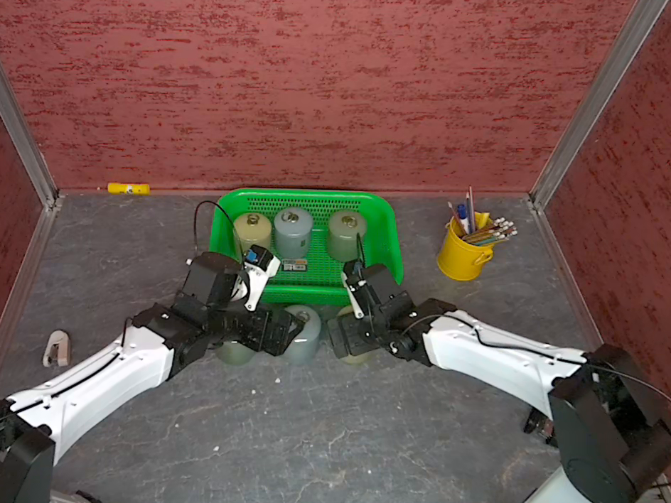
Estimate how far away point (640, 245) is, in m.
0.945
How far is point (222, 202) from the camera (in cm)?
109.6
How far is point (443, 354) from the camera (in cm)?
62.3
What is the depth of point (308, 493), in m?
0.816
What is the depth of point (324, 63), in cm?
99.8
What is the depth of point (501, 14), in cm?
92.8
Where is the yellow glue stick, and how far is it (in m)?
(132, 188), 1.247 m
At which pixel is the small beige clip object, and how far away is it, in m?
(57, 342), 0.960 m
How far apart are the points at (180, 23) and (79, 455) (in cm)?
77.2
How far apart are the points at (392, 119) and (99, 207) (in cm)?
69.7
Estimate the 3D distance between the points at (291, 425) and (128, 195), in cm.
67.6
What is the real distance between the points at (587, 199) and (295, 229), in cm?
63.5
